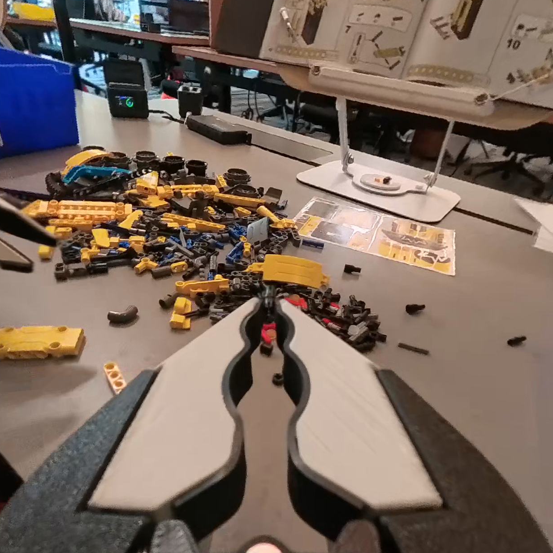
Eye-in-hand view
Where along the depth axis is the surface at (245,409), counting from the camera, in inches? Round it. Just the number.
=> 8
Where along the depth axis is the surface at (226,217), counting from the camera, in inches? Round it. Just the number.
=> 17
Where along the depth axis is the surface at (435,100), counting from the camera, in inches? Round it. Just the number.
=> 17
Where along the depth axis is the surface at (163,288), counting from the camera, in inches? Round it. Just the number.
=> 12
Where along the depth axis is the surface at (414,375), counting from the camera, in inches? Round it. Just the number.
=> 10
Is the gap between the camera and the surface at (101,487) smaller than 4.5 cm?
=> no
